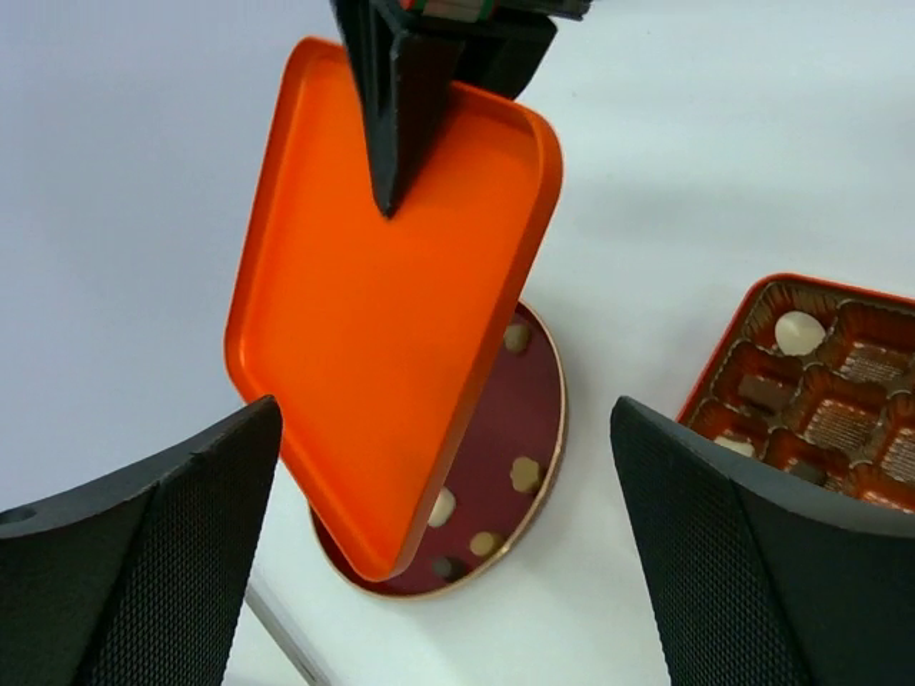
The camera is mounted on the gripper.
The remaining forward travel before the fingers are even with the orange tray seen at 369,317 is 8 cm.
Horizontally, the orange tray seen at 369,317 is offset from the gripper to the left.
